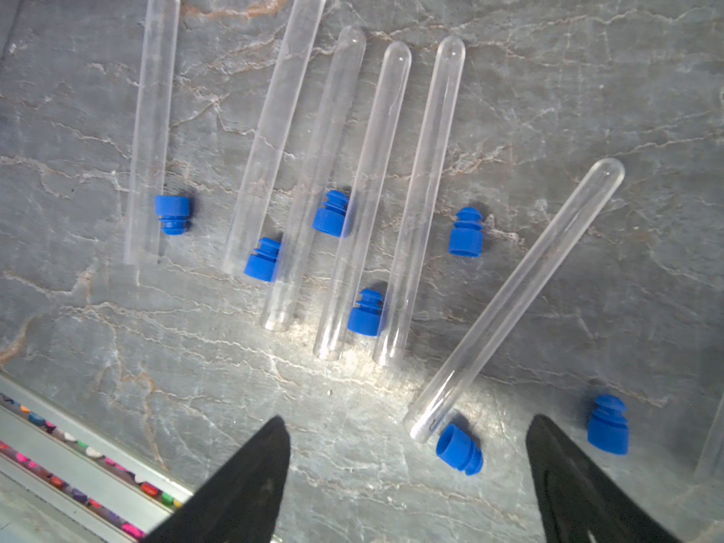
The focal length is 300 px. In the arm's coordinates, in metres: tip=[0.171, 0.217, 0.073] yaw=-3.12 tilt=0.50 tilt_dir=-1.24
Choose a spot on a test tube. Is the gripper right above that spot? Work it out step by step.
Test tube: pixel (354, 242)
Spot straight below the gripper: (428, 370)
Offset right in the picture ≈ -0.039 m
Offset up in the picture ≈ 0.062 m
Picture right, in the arm's axes = (cos(yaw), sin(yaw)) = (cos(-3.12), sin(-3.12)) = (-1.000, -0.022)
Picture up, in the arm's axes = (-sin(yaw), cos(yaw)) = (0.022, -1.000)
Move = offset right · picture right + offset up · picture up = -0.039 · (-1.000, -0.022) + 0.062 · (0.022, -1.000) = (0.040, -0.061) m
New position = tip + move = (0.171, 0.217) + (0.040, -0.061) = (0.211, 0.156) m
Distance to move = √(0.040² + (-0.061)²) = 0.073 m
Lined up (within 0.02 m)? 0.073 ≥ 0.02, so no
